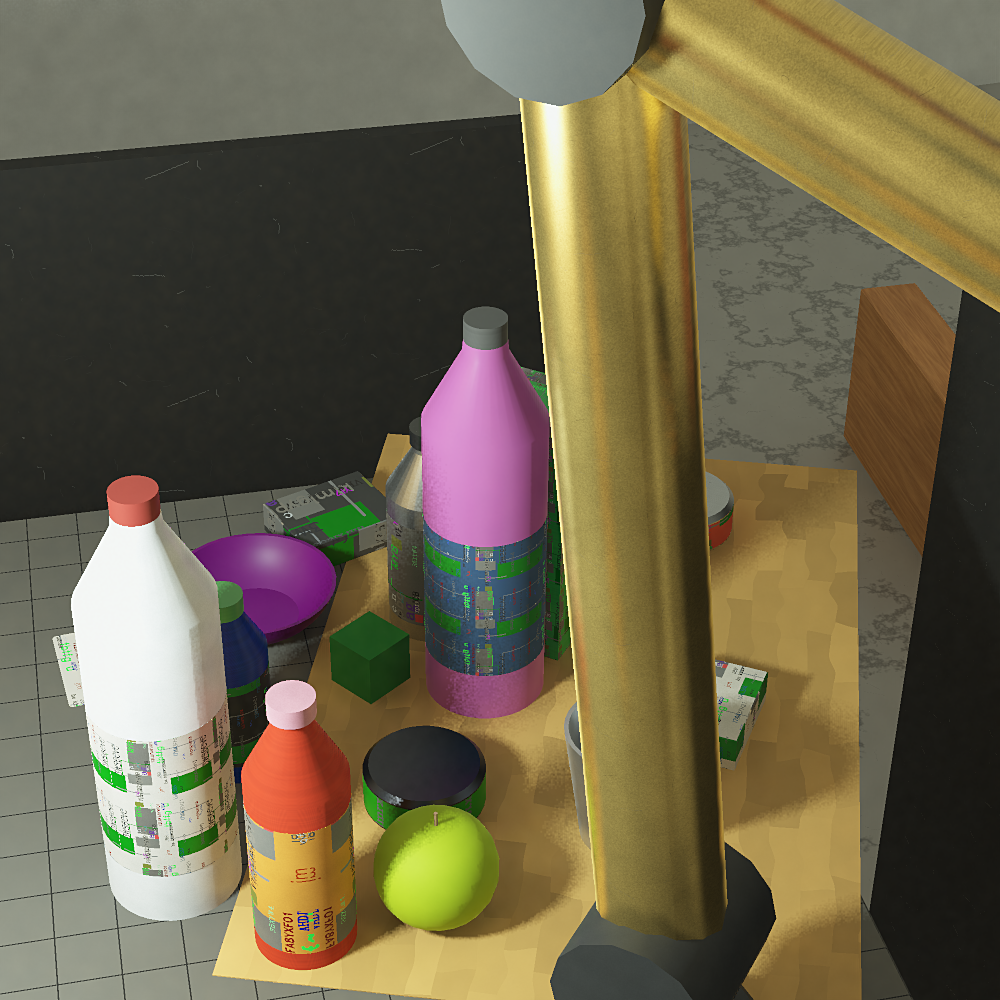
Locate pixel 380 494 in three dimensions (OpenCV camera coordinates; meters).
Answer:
(-0.098, -0.004, 1.727)

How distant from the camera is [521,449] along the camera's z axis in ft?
4.641

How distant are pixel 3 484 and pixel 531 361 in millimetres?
505

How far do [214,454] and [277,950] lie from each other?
2.421 ft

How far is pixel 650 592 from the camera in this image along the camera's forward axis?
1046 mm

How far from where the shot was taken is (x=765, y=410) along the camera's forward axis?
3476 millimetres

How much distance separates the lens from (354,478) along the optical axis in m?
1.745

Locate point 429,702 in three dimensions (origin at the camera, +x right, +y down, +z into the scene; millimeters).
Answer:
(-52, 149, 1555)

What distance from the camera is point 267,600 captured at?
164.9 cm

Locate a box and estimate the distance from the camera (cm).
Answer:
(333, 517), 170.0 cm

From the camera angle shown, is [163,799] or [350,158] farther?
[350,158]

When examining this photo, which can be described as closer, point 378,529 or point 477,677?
point 477,677

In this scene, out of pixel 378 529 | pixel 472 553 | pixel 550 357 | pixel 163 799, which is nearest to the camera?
pixel 550 357

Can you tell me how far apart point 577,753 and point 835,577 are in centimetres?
39.3

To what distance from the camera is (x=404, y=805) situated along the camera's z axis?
141.8 centimetres

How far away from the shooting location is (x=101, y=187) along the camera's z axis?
180.7 centimetres

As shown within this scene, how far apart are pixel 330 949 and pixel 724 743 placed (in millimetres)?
324

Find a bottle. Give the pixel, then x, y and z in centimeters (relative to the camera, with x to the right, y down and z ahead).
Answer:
(485, 527), at (-1.0, 1.9, 144.2)

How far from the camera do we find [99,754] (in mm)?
1313
